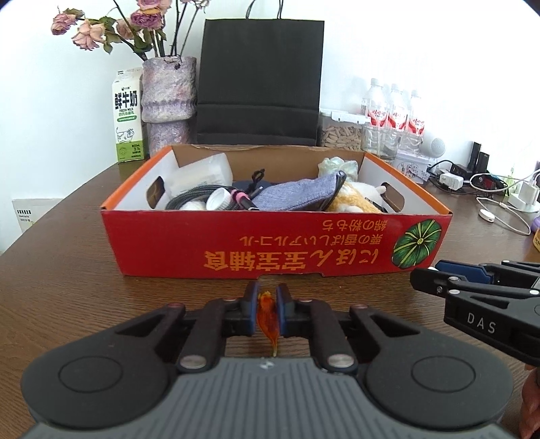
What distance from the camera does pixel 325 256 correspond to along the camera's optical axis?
0.209 metres

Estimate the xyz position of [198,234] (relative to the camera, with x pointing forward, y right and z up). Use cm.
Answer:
(18.4, -5.2, -0.7)

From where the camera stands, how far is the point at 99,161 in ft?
2.097

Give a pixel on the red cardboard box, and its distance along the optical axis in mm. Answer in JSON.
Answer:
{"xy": [270, 243], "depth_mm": 197}

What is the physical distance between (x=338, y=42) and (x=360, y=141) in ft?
0.901

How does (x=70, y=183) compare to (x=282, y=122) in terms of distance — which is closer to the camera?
(x=282, y=122)

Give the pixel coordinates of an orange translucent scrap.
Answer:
(267, 317)

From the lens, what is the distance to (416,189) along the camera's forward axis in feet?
0.876

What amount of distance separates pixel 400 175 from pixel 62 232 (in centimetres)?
47.1

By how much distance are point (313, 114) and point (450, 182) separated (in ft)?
1.282

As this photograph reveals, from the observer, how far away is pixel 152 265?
20.1 centimetres

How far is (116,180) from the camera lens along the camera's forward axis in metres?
0.434

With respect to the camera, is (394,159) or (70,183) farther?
(70,183)

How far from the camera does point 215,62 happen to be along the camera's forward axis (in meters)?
0.437

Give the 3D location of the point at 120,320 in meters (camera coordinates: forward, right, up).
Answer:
(0.167, -0.118, -0.075)

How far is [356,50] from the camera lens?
49.8 cm

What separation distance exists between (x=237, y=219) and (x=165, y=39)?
18.19 inches

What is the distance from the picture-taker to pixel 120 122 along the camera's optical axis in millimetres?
494
